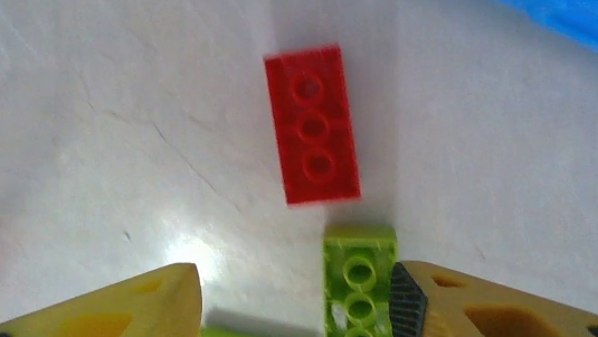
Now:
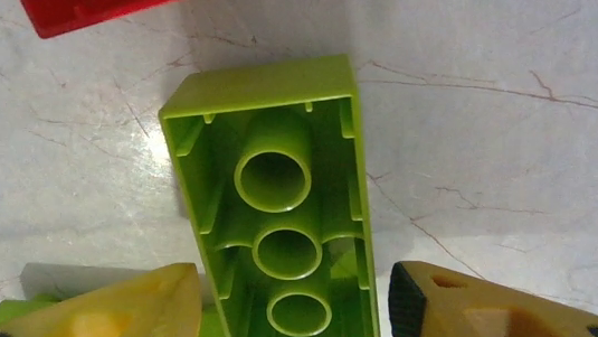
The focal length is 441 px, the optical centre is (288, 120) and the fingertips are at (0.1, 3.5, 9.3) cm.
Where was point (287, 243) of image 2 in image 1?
[359, 308]
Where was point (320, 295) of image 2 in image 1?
[372, 334]
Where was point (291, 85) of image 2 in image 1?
[371, 237]
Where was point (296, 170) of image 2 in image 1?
[369, 273]
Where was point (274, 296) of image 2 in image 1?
[351, 332]
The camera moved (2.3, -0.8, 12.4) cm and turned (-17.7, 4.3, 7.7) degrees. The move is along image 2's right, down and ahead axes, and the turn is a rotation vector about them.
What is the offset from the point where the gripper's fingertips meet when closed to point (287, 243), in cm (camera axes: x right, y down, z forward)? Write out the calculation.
In image 1: (359, 308)
Lens distortion: small
With the camera's turn undone = (359, 308) rotated by (17.7, -4.3, -7.7) degrees = (335, 153)
Disparity in y = 153 - 243 = -90 px
Pixels from centre = 153 - 120 = 33 px
Depth = (focal length * move down - pixels from centre * move ahead) / disparity = (441 * (-0.8) - 33 * 12.4) / (-90) = (-352.8 - 409.2) / (-90) = -762 / (-90) = 8.5 cm
Right of the camera = (x - centre x) * depth / focal length = (287 - 288) * 8.5 / 441 = 0.0 cm
Down from the camera = (y - centre y) * depth / focal length = (243 - 120) * 8.5 / 441 = 2.4 cm
From the fingertips = (right, down, depth) - fingertips = (0.0, 2.4, 8.5) - (0.1, 3.5, 9.3) = (-0.1, -1.1, -0.8) cm
If I closed now, would that point be between the fingertips? maybe
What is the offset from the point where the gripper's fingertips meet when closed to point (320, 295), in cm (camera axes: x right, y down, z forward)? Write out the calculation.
In image 1: (372, 334)
Lens distortion: small
With the camera's turn undone = (372, 334) rotated by (17.7, -4.3, -7.7) degrees = (349, 173)
Disparity in y = 173 - 295 = -122 px
Pixels from centre = 173 - 120 = 53 px
Depth = (focal length * move down - pixels from centre * move ahead) / disparity = (441 * (-0.8) - 53 * 12.4) / (-122) = (-352.8 - 657.2) / (-122) = -1010 / (-122) = 8.3 cm
Right of the camera = (x - centre x) * depth / focal length = (320 - 288) * 8.3 / 441 = 0.6 cm
Down from the camera = (y - centre y) * depth / focal length = (295 - 120) * 8.3 / 441 = 3.3 cm
From the fingertips = (right, down, depth) - fingertips = (0.6, 3.3, 8.3) - (0.1, 3.5, 9.3) = (0.5, -0.2, -1.0) cm
If I closed now, would that point be between the fingertips? yes
